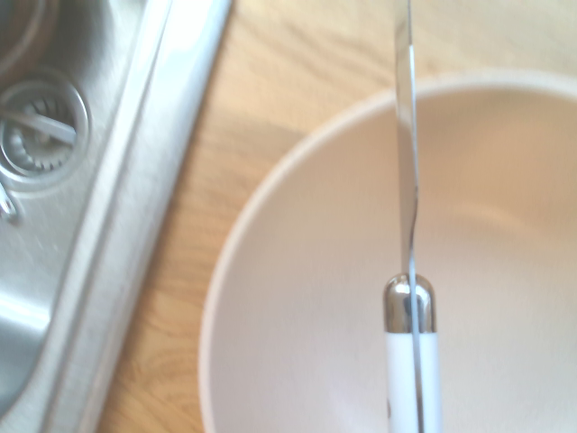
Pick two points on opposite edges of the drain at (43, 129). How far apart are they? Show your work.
Physical size ≈ 9.3 cm
Opposite edges: (43, 79), (43, 179)
Size in pixels = 179 − 79 = 100 px
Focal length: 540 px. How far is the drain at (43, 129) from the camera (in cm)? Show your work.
Depth = focal length × physical size / size in pixels = 540 × 9.3 / 100 = 50.2 cm
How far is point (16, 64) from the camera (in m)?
0.48
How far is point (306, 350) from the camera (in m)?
0.24
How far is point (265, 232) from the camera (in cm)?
22.1
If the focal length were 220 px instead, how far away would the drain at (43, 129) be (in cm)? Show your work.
Depth = focal length × physical size / size in pixels = 220 × 9.3 / 100 = 20.5 cm
